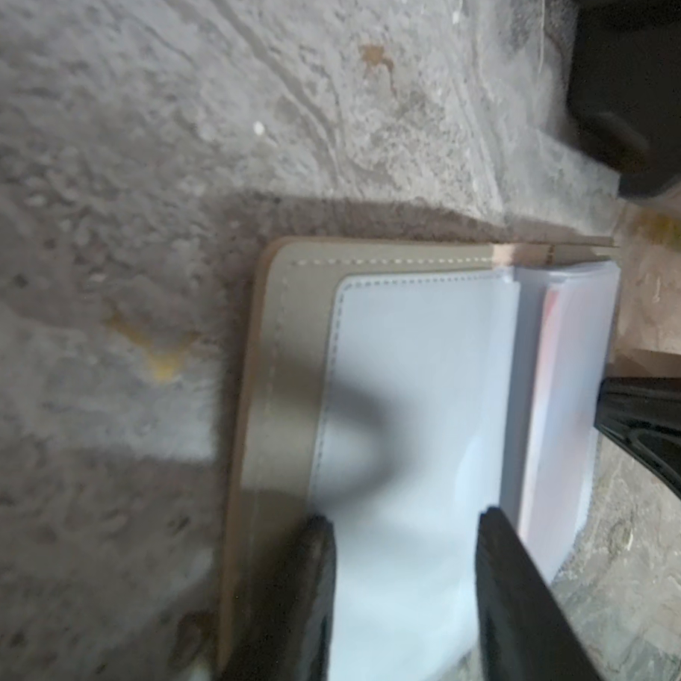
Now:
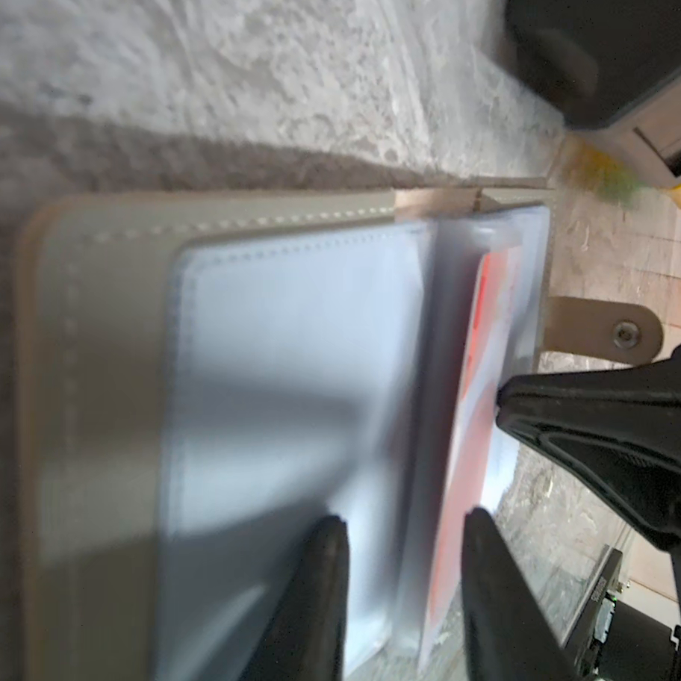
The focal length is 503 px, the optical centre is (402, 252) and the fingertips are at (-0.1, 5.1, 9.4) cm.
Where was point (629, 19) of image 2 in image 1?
[674, 105]
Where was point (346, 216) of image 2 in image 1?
[448, 263]
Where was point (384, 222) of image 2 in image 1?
[477, 269]
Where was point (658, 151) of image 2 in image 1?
out of view
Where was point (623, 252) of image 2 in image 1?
out of view
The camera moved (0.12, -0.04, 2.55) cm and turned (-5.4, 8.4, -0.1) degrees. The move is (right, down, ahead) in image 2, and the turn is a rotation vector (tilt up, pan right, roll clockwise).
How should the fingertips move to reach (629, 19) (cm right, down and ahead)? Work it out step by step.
Match in image 1: (674, 105)
Lens distortion: small, but non-square pixels can throw off triangulation
Depth ~ 11.1 cm
Right of the camera ~ 5.0 cm
Down from the camera ~ -4.8 cm
Offset = (right, down, depth) - fingertips = (5.0, -4.8, 11.1) - (-0.1, 5.1, 9.4) = (5.1, -9.9, 1.7) cm
Is that point where the fingertips would close? no
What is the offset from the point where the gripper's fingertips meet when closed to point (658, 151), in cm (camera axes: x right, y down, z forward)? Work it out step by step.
Match in image 1: out of view, so can't triangulate
Depth ~ 16.5 cm
Right of the camera ~ 8.4 cm
Down from the camera ~ -3.1 cm
Offset = (right, down, depth) - fingertips = (8.4, -3.1, 16.5) - (-0.1, 5.1, 9.4) = (8.5, -8.2, 7.1) cm
Is that point where the fingertips would close? no
